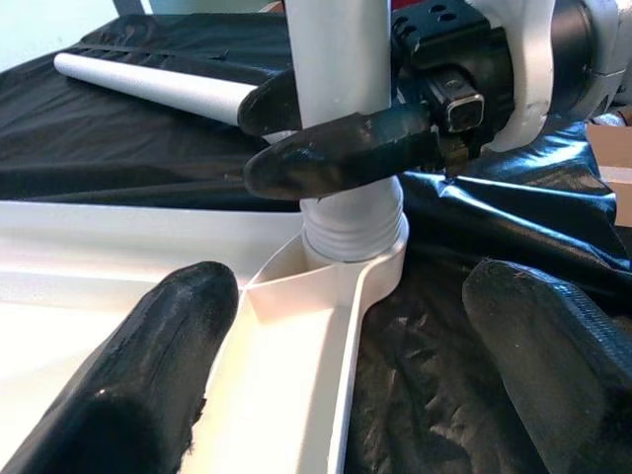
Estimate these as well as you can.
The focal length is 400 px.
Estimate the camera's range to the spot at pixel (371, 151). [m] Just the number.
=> 0.12
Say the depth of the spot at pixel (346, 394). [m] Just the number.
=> 0.15
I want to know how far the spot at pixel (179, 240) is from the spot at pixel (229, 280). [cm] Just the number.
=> 13
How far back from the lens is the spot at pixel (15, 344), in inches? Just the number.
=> 7
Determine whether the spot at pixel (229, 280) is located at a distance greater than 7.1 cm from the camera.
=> yes
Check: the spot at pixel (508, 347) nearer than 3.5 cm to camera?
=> no
